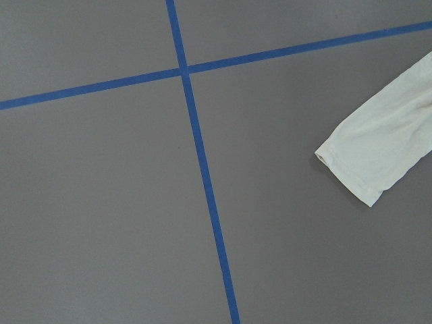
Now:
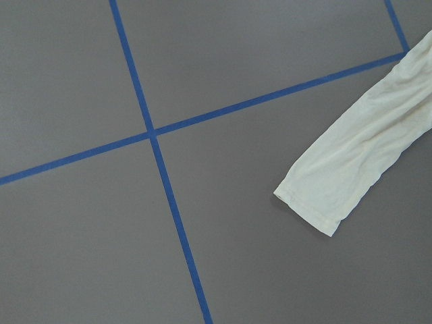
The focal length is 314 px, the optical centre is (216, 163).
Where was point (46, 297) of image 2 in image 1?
[50, 239]
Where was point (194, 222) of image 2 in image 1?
[223, 175]
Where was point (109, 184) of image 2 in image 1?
[130, 122]
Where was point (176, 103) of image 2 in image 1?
[215, 39]
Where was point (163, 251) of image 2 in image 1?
[185, 203]
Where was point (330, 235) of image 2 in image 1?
[370, 205]
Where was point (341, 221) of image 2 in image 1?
[383, 191]
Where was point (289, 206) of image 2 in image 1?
[330, 170]
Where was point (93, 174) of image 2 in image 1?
[114, 109]
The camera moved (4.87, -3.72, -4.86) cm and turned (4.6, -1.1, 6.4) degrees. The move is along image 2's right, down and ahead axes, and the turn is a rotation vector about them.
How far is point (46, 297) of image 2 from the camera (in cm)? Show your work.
In image 1: (50, 239)
Lens distortion: small
Without the rotation = (50, 239) rotated by (-4.6, 1.1, -6.4) degrees = (65, 284)
Disparity in x = 65 - 46 = 19 px
Pixels from centre = 65 - 216 = -151 px
Depth = (focal length × move right - pixels from centre × move ahead) / disparity = (314 × 4.87 - (-151) × (-4.86)) / 19 = (1529.18 - 733.86) / 19 = 795.32 / 19 = 41.9 cm
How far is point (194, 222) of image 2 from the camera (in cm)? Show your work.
In image 1: (223, 175)
Lens distortion: small
Without the rotation = (223, 175) rotated by (-4.6, 1.1, -6.4) degrees = (232, 199)
Disparity in x = 232 - 194 = 38 px
Pixels from centre = 232 - 216 = 16 px
Depth = (focal length × move right - pixels from centre × move ahead) / disparity = (314 × 4.87 - 16 × (-4.86)) / 38 = (1529.18 - (-77.76)) / 38 = 1606.94 / 38 = 42.3 cm
